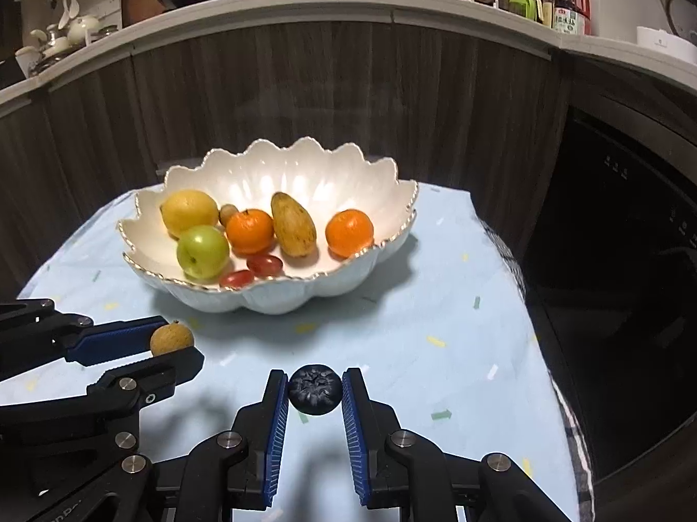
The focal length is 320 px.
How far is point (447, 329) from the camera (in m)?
0.230
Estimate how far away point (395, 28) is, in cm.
43.4
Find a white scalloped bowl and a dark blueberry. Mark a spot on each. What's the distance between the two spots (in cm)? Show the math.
White scalloped bowl: pixel (328, 182), depth ≈ 36.9 cm
Dark blueberry: pixel (316, 390), depth ≈ 11.4 cm
Offset across the image ≈ 17.3 cm
Depth offset = 36.9 - 11.4 = 25.5 cm
Straight-line distance = √(offset across the image² + depth offset²) = √(17.3² + 25.5²) = 30.8 cm
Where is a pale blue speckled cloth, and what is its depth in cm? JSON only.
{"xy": [437, 329], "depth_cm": 23.1}
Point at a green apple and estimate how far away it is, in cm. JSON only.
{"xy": [201, 248], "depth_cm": 25.4}
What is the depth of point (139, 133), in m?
0.642
